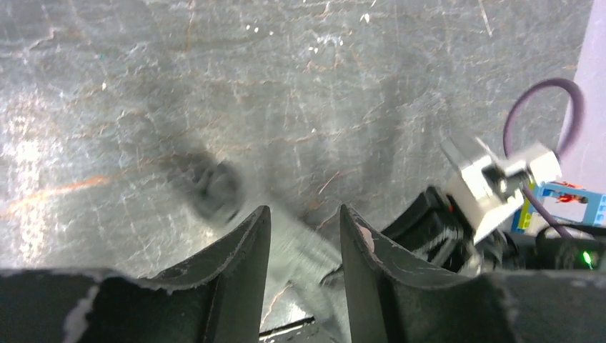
What's the range from the camera to the spot at pixel (271, 307) (centimetres)? Format: JSON

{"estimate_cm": 31.9}

What's the camera depth reading for the spot at pixel (260, 72) (centimetres)? Format: JSON

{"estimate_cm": 26.3}

distance camera the spot at pixel (206, 207)
(in centimetres) Format: JSON

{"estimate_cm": 26.1}

